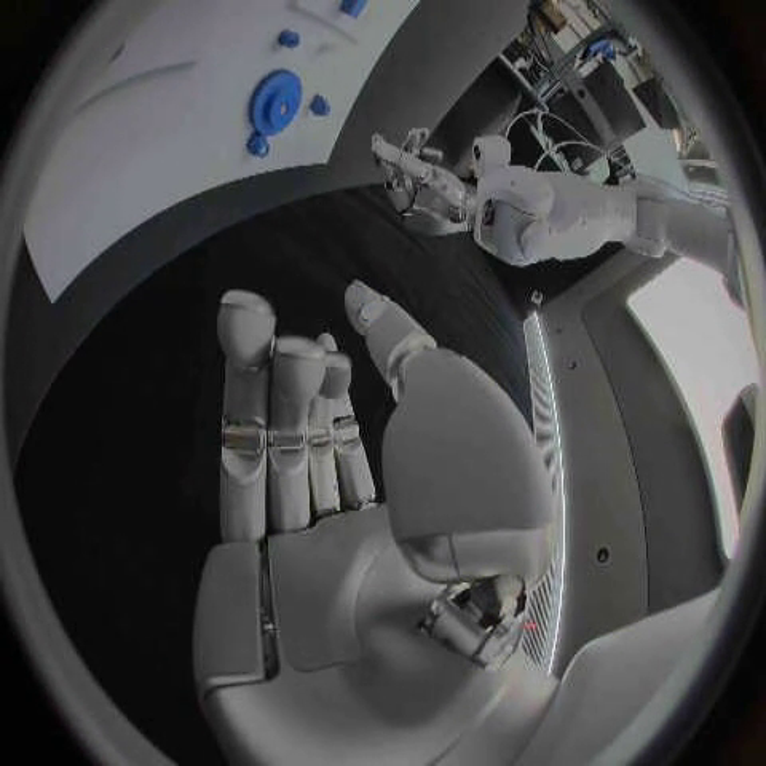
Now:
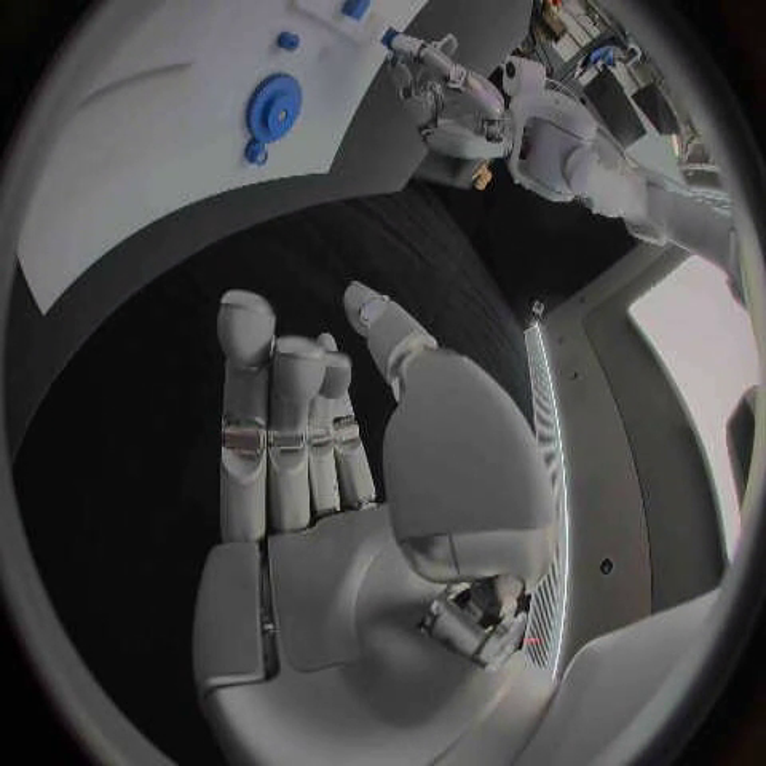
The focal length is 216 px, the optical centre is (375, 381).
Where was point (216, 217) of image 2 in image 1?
[219, 208]
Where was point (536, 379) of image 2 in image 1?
[535, 369]
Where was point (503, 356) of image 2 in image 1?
[502, 346]
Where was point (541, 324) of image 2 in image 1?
[540, 314]
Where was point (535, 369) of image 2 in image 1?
[534, 359]
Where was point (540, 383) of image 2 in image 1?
[538, 375]
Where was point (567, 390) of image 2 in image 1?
[566, 381]
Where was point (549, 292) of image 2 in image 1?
[548, 284]
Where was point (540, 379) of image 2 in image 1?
[538, 369]
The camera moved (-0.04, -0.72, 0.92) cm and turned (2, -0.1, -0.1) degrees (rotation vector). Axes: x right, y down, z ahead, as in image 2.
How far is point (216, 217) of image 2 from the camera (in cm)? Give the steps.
Same point in image 1: (219, 208)
Lens distortion: too large to triangulate
Depth ~ 18.2 cm
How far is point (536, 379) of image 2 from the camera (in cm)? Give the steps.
Same point in image 1: (535, 369)
Lens distortion: too large to triangulate
Depth ~ 198.4 cm
